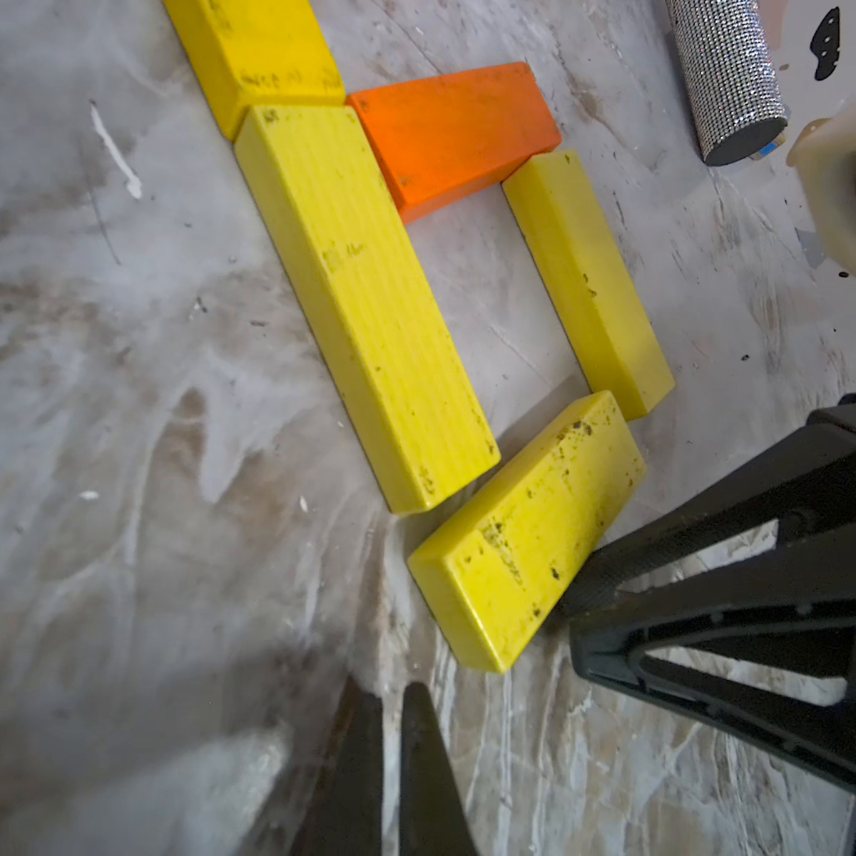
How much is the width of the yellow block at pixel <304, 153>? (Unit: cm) 3.0
